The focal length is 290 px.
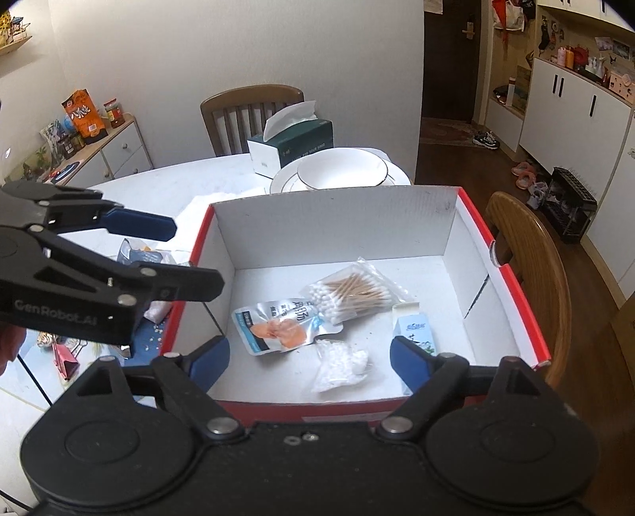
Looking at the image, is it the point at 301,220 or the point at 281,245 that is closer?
the point at 301,220

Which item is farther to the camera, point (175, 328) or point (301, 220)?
point (301, 220)

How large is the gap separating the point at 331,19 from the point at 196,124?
28.86 inches

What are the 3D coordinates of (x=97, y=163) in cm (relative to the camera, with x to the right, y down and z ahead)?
(-82.1, -41.2, 86.2)

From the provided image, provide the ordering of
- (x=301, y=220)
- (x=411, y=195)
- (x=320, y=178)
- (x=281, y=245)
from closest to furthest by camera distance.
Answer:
(x=411, y=195)
(x=301, y=220)
(x=281, y=245)
(x=320, y=178)

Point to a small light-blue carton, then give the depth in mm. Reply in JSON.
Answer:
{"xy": [414, 327], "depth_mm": 265}

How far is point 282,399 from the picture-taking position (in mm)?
263

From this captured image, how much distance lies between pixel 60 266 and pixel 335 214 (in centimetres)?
27.3

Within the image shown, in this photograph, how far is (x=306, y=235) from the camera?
339mm

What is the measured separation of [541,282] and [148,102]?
1484 millimetres

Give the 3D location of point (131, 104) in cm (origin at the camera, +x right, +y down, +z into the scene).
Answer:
(-83.0, -76.9, 101.5)

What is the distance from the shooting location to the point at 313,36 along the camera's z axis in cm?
86.8

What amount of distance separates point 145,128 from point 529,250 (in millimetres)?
1492

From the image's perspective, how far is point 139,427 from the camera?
0.161ft

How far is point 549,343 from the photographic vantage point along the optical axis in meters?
0.245

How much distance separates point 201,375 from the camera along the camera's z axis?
0.100 metres

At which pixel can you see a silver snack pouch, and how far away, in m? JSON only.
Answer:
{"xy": [278, 324], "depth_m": 0.302}

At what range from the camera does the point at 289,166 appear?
1.475 feet

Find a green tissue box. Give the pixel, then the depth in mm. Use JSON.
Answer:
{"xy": [292, 144], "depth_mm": 479}

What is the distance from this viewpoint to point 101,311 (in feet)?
0.272
